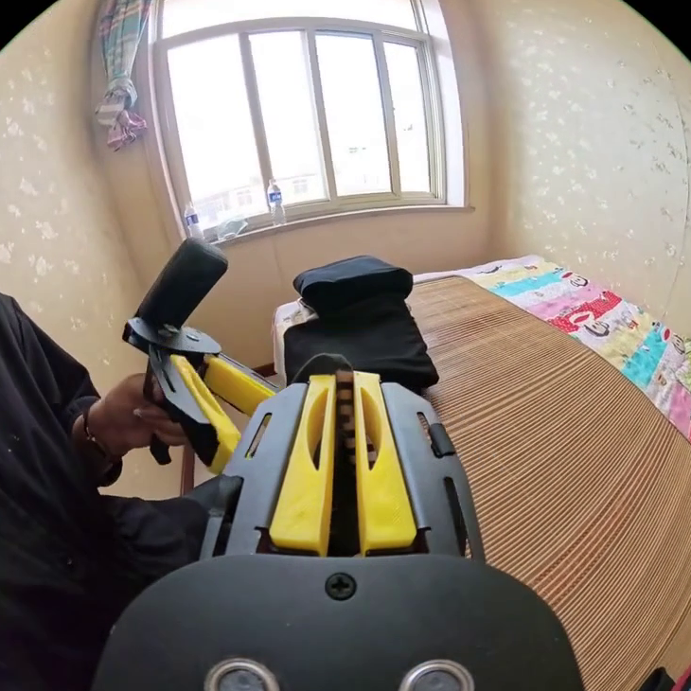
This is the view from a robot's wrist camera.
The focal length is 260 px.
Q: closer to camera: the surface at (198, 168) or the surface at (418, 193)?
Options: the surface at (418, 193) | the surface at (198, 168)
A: the surface at (198, 168)
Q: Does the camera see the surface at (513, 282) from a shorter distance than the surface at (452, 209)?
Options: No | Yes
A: Yes
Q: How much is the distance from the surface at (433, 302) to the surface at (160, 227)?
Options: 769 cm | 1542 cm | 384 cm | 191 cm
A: 191 cm
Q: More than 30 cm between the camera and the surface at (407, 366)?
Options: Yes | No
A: Yes
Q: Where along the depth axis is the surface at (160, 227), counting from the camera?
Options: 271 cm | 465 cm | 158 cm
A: 158 cm
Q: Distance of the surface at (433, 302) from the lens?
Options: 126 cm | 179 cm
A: 126 cm
